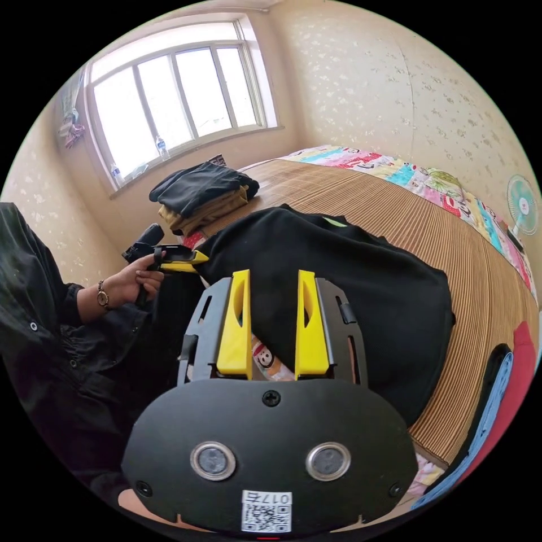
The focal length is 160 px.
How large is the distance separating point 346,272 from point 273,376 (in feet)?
0.750

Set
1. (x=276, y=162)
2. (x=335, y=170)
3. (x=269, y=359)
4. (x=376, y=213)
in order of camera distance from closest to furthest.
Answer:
(x=269, y=359) → (x=376, y=213) → (x=335, y=170) → (x=276, y=162)

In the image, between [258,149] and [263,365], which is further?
[258,149]

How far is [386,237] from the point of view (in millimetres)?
386

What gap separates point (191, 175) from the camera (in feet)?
1.872

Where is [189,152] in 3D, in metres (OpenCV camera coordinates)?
(-0.818, -1.269, 1.225)

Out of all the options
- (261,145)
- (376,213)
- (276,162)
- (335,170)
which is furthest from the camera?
(261,145)

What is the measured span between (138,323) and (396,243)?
2.411 ft

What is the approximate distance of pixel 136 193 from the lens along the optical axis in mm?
1144

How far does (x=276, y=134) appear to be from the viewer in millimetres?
1530

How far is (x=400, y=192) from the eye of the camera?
557mm

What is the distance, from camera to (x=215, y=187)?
503 millimetres

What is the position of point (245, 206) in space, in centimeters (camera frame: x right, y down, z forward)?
(-9.6, -29.0, 62.9)

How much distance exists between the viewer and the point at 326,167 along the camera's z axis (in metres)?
0.855

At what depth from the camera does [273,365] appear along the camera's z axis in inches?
9.90

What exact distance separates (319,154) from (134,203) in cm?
187.3

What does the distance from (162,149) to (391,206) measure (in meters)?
1.986

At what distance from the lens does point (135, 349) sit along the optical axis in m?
0.274

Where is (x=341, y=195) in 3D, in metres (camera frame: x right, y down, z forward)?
(0.306, -0.338, 0.575)

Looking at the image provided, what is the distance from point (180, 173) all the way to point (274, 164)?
2.493 feet

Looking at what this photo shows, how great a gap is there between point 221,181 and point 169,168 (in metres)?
1.297

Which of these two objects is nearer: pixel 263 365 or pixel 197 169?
pixel 263 365

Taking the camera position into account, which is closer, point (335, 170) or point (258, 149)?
point (335, 170)
